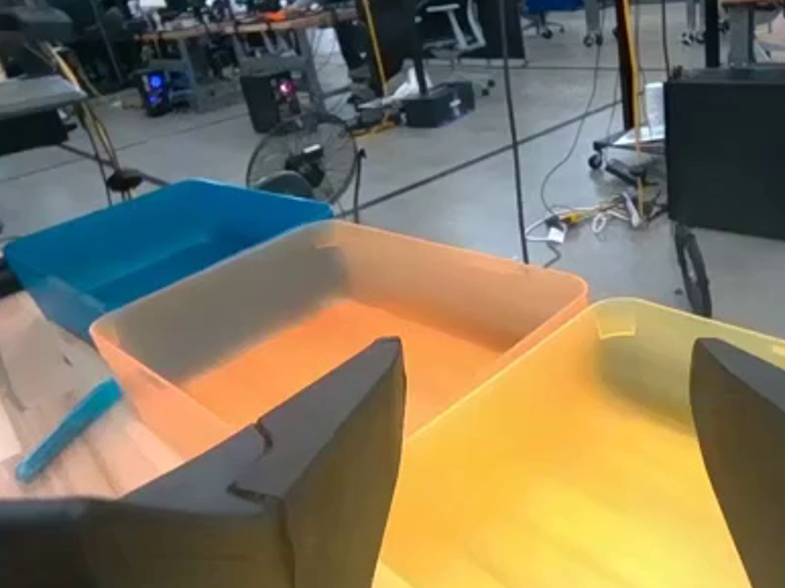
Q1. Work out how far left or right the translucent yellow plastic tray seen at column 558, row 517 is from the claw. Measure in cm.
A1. Probably 2.0 centimeters to the right.

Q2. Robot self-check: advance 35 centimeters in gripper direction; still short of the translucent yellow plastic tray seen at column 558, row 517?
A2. No

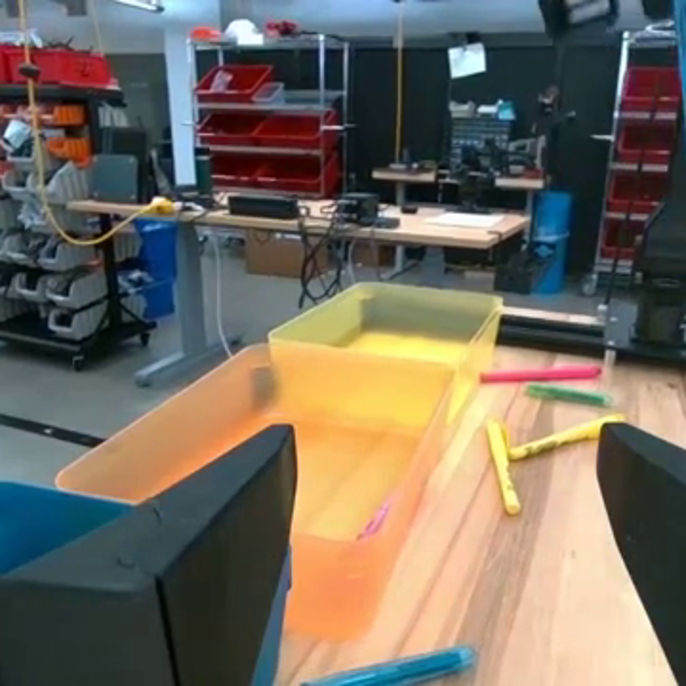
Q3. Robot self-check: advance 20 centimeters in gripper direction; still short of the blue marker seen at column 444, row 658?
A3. No

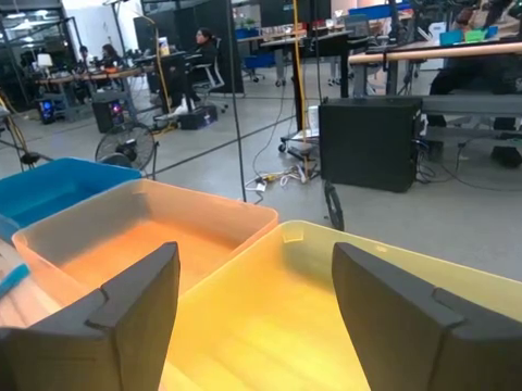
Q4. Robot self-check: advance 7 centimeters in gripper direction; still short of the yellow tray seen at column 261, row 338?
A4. Yes

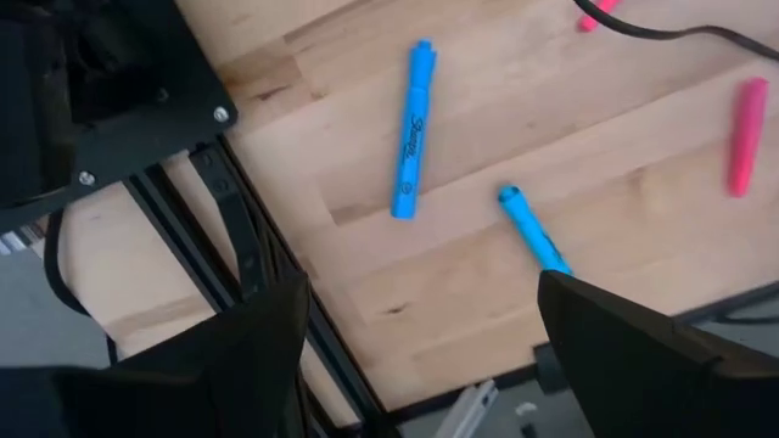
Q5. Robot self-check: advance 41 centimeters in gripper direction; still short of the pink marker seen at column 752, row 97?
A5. No

